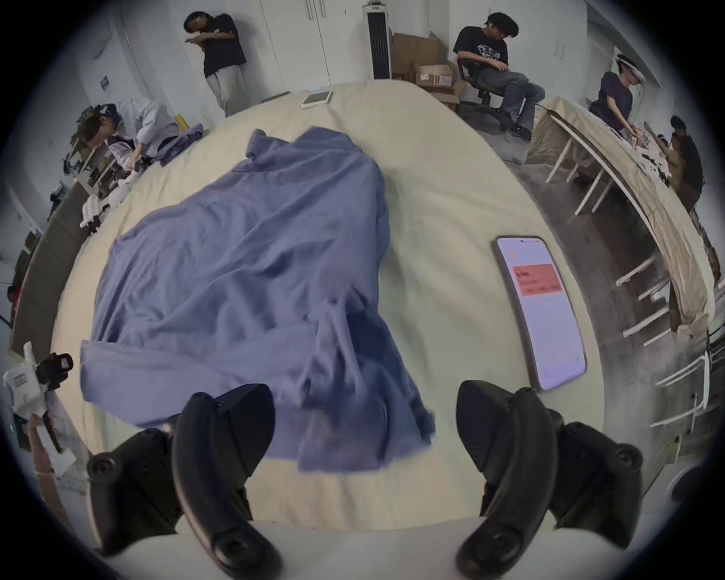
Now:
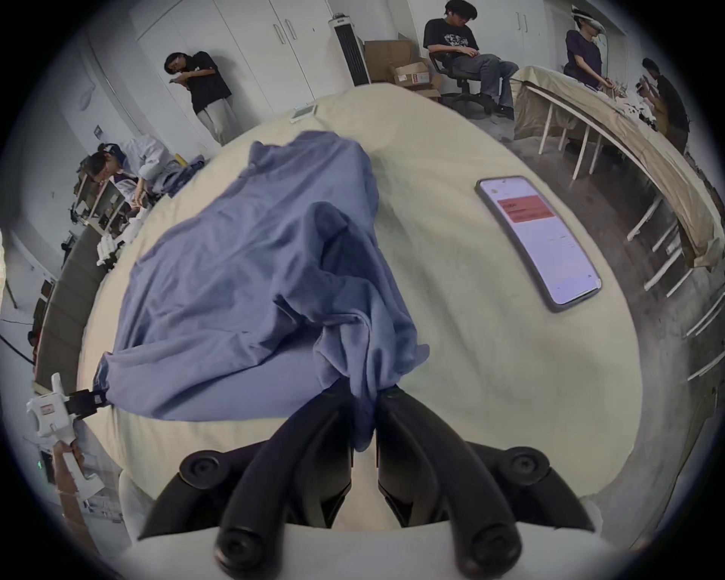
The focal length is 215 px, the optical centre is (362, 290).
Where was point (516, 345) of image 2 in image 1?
hidden
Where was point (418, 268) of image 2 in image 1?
[419, 336]
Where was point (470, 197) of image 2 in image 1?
[484, 255]
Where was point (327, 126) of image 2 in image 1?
[340, 123]
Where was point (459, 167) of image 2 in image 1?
[479, 213]
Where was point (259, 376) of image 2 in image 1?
hidden
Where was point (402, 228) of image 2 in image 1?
[409, 283]
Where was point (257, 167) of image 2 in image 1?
[255, 164]
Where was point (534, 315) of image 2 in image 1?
hidden
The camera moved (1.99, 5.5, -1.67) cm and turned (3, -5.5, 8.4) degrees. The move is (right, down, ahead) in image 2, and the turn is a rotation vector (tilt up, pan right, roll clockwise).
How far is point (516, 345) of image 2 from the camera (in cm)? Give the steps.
Match in image 1: hidden, so can't triangulate
Estimated depth ≈ 12.6 cm
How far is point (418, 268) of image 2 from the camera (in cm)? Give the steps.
Match in image 1: (419, 336)
Lens distortion: small
Corrected for the turn = (419, 336) rotated by (-3, 5.5, -8.4) degrees = (450, 339)
Shift in y = 339 − 268 = 71 px
Pixels from centre = 339 − 290 = 49 px
Depth = (focal length × move down − pixels from centre × move ahead) ÷ shift = (215 × 5.5 − 49 × (-1.67)) ÷ 71 = (1182.5 − (-81.83)) ÷ 71 = 1264.33 ÷ 71 = 17.8 cm
